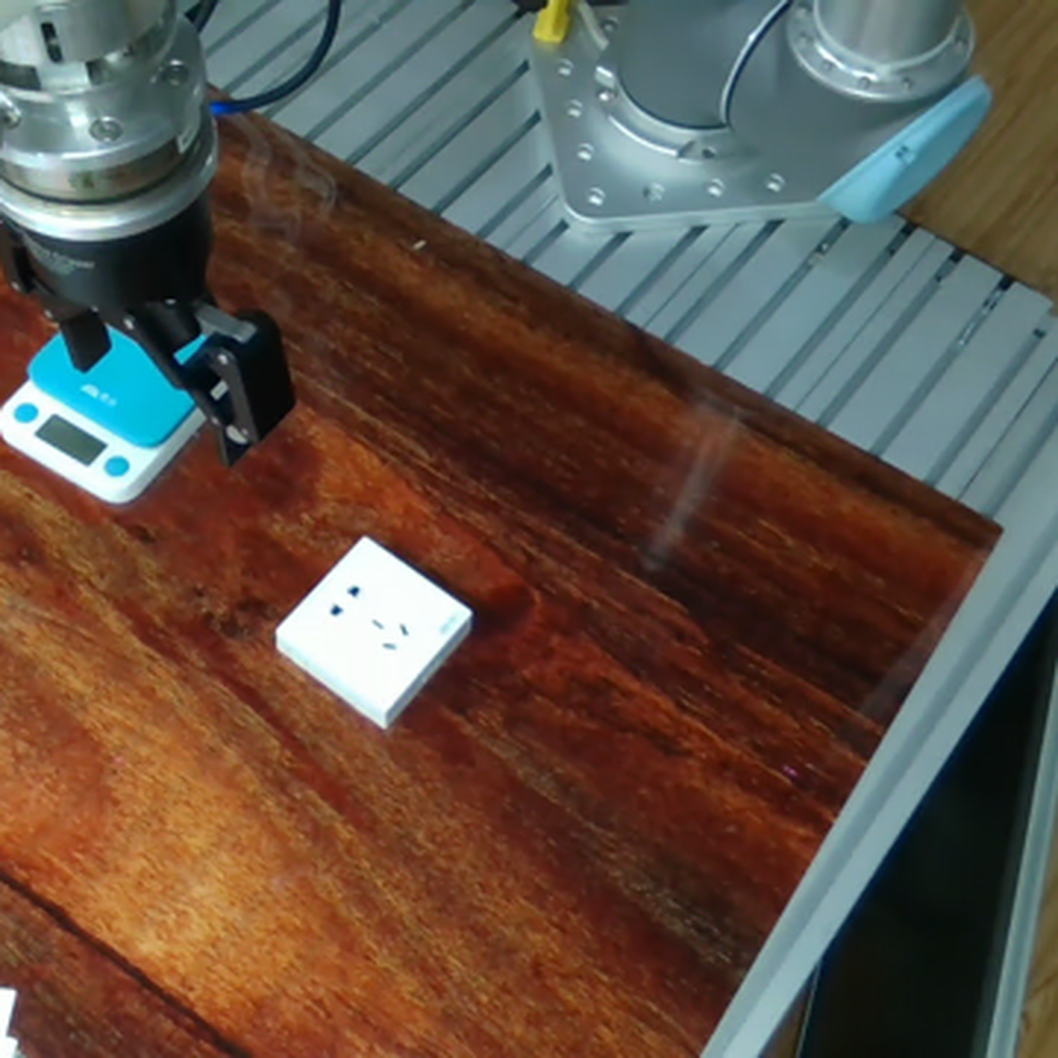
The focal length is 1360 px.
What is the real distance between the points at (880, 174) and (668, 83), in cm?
18.0
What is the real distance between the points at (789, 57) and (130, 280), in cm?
52.8
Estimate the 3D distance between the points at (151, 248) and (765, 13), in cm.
55.5
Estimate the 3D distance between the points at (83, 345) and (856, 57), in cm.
49.6
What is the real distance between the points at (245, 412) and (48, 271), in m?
0.096
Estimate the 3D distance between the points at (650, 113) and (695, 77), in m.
0.062
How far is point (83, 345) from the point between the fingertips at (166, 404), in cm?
4.7
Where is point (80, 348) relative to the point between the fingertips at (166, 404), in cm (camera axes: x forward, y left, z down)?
-0.4, 4.0, -2.6
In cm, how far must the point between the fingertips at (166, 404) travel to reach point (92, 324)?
5.0
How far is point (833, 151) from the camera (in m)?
0.874
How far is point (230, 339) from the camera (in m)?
0.536
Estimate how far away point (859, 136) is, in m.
0.857
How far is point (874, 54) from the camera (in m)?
0.807
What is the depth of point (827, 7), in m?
0.808
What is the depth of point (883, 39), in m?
0.796
